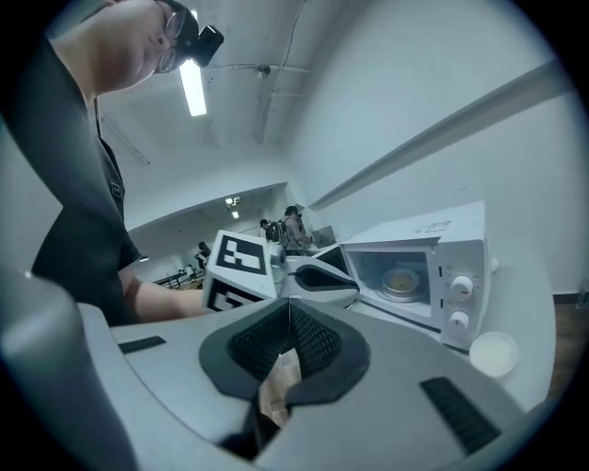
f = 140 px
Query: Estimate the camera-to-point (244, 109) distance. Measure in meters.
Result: I'd say 1.81 m.
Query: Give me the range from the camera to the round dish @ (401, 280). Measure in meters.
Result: The round dish @ (401, 280) sits about 0.42 m away.
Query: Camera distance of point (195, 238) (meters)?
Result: About 4.91 m.
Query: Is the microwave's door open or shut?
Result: The microwave's door looks shut.
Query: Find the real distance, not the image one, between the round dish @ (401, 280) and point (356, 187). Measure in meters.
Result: Looks like 1.46 m.
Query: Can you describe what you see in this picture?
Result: Through a fisheye view past my gripper's jaws, I see a person in dark clothes and glasses on the left, another gripper with black-and-white markers, and a white microwave with a small round white container near it, with more people in the background.
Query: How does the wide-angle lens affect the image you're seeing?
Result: The view is bent by fisheye distortion, and the corners are dark.
